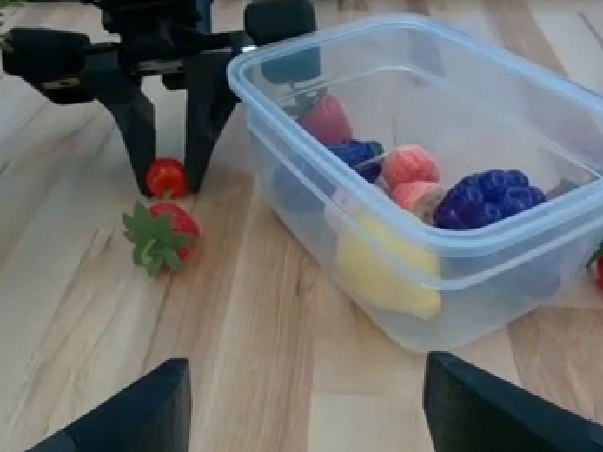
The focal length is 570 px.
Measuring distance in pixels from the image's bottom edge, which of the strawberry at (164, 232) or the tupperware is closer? the strawberry
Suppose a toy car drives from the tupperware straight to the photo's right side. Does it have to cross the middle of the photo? no
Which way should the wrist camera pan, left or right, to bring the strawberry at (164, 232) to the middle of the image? left
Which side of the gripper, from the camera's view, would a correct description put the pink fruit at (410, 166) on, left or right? right
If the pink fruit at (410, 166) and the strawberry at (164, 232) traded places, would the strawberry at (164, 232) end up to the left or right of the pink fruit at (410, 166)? right
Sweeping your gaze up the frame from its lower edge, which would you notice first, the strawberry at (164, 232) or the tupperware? the strawberry
